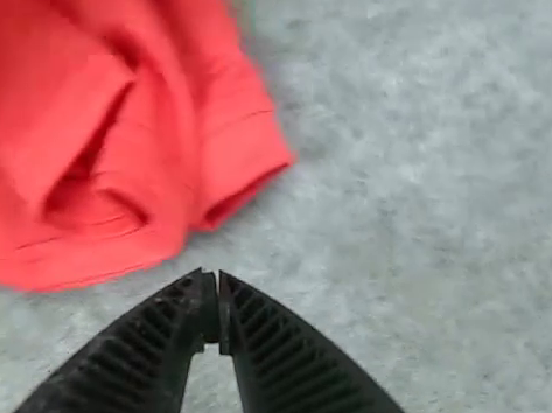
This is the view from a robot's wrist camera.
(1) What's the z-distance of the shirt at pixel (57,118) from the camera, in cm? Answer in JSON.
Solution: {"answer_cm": 18.5}
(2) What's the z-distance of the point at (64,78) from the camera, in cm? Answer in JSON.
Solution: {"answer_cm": 18.4}
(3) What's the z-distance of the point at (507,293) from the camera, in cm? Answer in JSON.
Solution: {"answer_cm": 25.8}
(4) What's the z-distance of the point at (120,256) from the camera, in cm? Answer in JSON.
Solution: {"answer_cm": 20.6}
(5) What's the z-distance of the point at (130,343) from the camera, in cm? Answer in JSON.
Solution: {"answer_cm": 10.4}
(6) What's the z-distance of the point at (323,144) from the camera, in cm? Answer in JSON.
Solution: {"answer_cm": 22.1}
